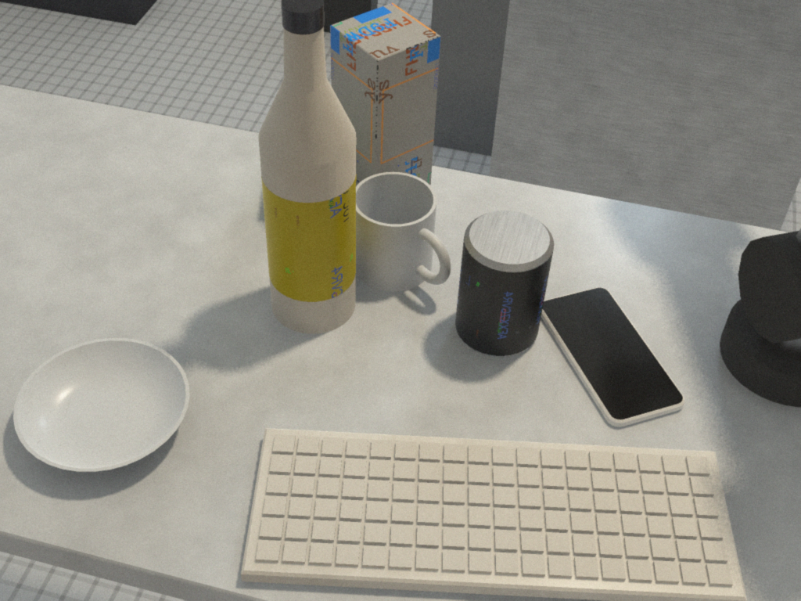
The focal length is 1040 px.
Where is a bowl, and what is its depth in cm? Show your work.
Pixel: (101, 404)
Edges: (15, 426), (188, 383)
Apparent size = √((188 − 15)² + (426 − 383)²) = 178 px
Real size ≈ 13.5 cm
Depth = focal length × real size ÷ apparent size = 1040 × 13.5 ÷ 178 = 78.9 cm
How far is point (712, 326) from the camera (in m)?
0.94
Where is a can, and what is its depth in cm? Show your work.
Pixel: (503, 282)
Edges: (490, 355), (514, 211)
Apparent size = √((514 − 490)² + (355 − 211)²) = 146 px
Real size ≈ 12.6 cm
Depth = focal length × real size ÷ apparent size = 1040 × 12.6 ÷ 146 = 89.8 cm
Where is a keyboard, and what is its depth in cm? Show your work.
Pixel: (490, 518)
Edges: (253, 504), (731, 529)
Apparent size = √((731 − 253)² + (529 − 504)²) = 479 px
Real size ≈ 35.6 cm
Depth = focal length × real size ÷ apparent size = 1040 × 35.6 ÷ 479 = 77.3 cm
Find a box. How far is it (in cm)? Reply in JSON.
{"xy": [388, 89], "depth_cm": 89.6}
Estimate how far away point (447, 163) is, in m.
2.62
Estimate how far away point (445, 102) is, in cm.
256.7
